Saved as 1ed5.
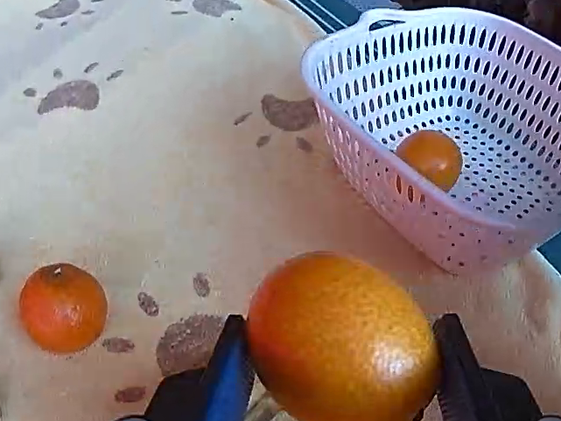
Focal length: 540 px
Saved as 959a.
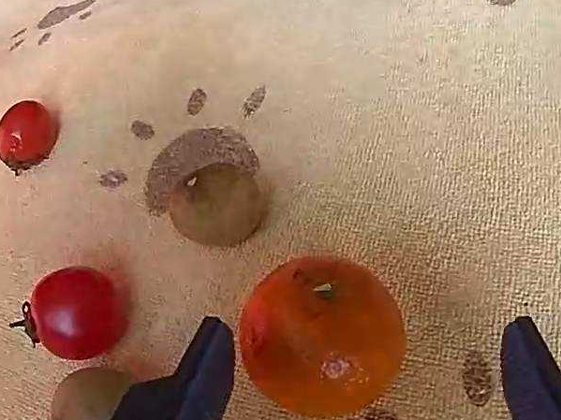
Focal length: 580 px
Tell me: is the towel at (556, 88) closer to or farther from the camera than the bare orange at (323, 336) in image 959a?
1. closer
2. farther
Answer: 2
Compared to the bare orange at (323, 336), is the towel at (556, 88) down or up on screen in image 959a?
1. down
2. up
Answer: 2
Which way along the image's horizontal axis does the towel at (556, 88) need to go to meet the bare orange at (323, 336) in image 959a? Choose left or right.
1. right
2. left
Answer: 2
